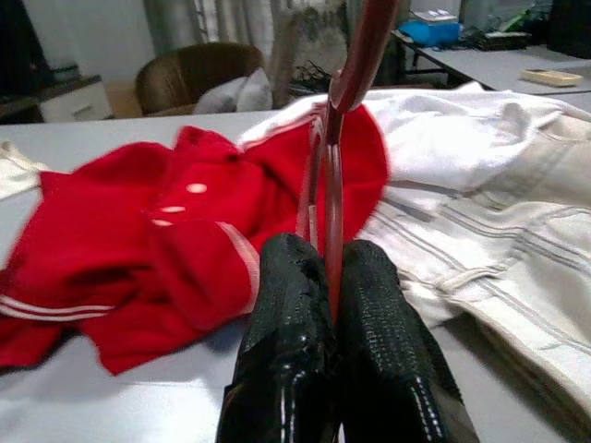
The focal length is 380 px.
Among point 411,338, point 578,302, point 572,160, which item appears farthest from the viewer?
point 572,160

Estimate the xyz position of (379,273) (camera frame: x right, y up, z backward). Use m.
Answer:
(0.018, -0.011, -0.076)

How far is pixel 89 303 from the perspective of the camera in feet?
0.896

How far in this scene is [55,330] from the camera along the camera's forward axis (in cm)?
28.4

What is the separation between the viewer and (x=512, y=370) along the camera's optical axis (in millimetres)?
237

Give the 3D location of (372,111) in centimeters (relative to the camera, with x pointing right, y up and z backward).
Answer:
(8.6, 11.7, -40.2)

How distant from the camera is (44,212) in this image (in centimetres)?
29.9

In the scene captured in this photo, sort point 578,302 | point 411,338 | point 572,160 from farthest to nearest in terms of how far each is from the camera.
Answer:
point 572,160
point 578,302
point 411,338

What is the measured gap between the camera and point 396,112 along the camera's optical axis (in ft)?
1.318

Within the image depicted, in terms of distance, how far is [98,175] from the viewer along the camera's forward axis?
0.349 m

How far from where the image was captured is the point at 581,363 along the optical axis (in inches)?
8.02

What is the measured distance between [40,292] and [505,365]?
12.36 inches

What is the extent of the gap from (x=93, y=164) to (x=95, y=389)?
0.200 m

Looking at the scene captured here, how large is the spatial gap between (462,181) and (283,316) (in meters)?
0.339

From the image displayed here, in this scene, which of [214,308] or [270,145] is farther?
[270,145]

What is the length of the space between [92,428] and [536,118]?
50.7cm

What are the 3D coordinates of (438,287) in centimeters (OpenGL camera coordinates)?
(11.0, -5.1, -28.3)

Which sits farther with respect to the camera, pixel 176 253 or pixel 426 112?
pixel 426 112

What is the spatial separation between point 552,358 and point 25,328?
353 mm

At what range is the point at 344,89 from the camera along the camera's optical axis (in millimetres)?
73

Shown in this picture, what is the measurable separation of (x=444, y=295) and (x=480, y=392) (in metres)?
0.070

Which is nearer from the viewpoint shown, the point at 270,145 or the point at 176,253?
the point at 176,253

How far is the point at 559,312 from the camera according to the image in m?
0.239
